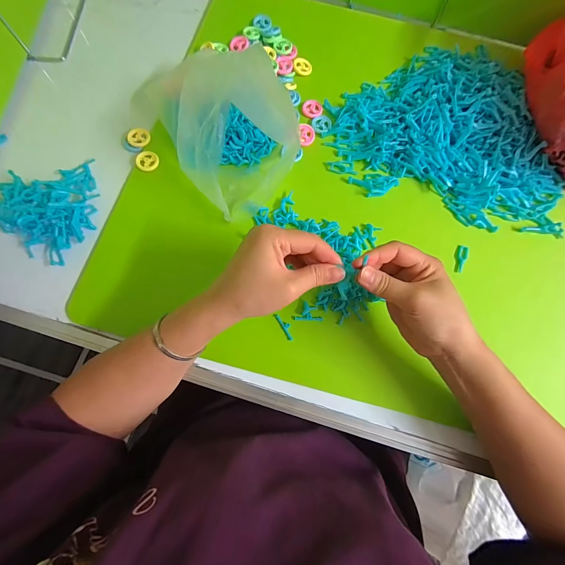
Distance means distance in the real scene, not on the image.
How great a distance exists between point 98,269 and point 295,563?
0.340 metres

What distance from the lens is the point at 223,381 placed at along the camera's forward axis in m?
0.350

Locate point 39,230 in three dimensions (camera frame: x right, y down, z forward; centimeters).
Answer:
(-28.4, -6.1, 33.9)

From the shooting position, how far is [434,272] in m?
0.270

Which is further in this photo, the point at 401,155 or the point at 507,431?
the point at 401,155

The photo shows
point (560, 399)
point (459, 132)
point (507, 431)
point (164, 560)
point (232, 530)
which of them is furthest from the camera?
point (459, 132)

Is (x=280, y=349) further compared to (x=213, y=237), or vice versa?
(x=213, y=237)

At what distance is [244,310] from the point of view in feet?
0.813

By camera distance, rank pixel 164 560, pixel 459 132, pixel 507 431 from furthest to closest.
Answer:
pixel 459 132 > pixel 507 431 > pixel 164 560

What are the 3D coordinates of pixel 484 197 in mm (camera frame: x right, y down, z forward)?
(268, -113, 381)

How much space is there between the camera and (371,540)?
0.683 ft

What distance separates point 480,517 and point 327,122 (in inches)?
24.51

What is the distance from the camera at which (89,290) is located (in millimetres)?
337

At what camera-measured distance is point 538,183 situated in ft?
1.290

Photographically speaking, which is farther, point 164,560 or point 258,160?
point 258,160

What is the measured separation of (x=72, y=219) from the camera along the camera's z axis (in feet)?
1.137

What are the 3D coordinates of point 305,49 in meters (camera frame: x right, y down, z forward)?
(0.039, -0.395, 0.489)

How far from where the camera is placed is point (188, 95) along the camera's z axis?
0.312m

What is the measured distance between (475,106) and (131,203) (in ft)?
1.556

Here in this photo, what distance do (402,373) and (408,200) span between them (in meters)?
0.228

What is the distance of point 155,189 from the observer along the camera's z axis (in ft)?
1.225

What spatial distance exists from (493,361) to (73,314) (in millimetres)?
432

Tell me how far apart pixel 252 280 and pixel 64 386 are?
0.213 m
